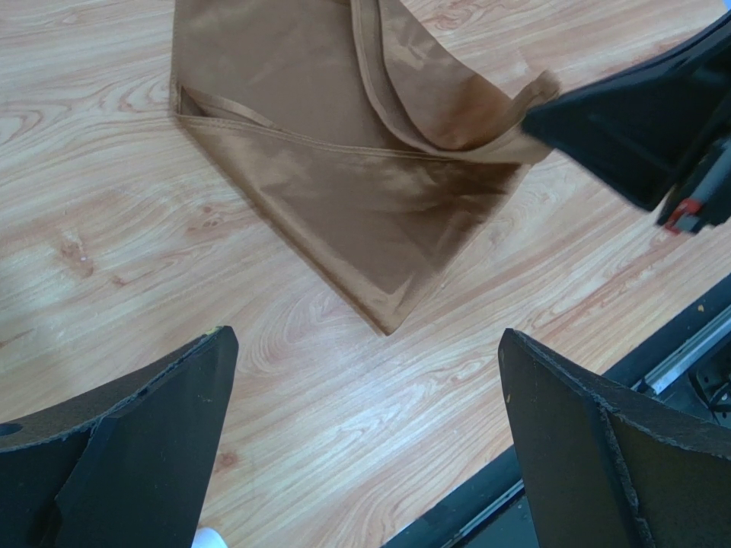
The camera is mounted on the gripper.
**If I'm looking through this camera, how far away is the spot at column 377, row 164? Measure in mm.**
413 millimeters

**Would you say the spot at column 460, row 295 or the spot at column 31, row 420 is farther from the camera?**
The spot at column 460, row 295

**Please report the distance between the lens and the spot at column 272, row 154. Measure in mm.**
379 millimeters

**distance camera the spot at column 729, row 27
Measure in mm.**
188 millimeters

**How far into the scene is the spot at column 0, row 280, counting from the camera? Measure in mm.**
312 millimeters

